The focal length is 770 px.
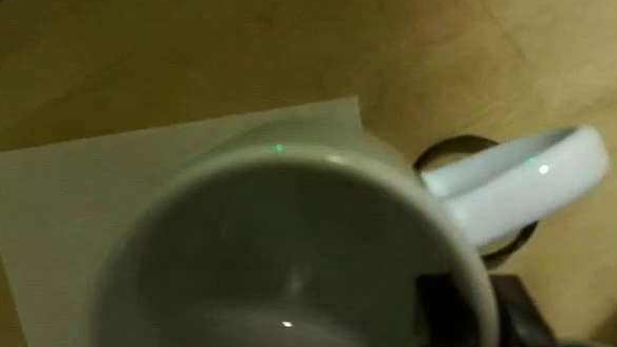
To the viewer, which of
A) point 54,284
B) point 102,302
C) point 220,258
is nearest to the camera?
point 102,302

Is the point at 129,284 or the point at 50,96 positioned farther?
the point at 50,96

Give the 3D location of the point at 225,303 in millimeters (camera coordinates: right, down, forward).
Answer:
(-22, 34, 199)

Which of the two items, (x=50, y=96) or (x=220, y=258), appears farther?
(x=50, y=96)

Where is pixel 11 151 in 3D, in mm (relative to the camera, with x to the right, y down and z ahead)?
(-134, -9, 352)

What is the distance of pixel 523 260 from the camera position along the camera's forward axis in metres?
0.364

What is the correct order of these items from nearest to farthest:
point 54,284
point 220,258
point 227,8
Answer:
point 220,258
point 227,8
point 54,284

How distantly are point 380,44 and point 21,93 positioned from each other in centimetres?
15.9

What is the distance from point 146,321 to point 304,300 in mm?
47

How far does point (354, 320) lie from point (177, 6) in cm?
18.5

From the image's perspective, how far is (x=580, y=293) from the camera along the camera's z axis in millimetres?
368

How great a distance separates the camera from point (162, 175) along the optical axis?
0.354m

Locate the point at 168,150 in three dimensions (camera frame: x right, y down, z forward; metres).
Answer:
(-0.063, -0.010, 0.351)

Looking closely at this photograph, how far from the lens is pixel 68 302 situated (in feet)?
1.205

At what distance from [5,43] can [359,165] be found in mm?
248

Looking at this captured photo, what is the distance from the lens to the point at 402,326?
203 mm

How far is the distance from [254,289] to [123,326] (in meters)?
0.043

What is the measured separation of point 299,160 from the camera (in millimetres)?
148

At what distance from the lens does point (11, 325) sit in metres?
0.370

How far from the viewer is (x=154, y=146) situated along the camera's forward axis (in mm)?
351

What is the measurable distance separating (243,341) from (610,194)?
0.227m

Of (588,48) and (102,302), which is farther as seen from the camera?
(588,48)

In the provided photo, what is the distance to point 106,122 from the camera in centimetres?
35.0
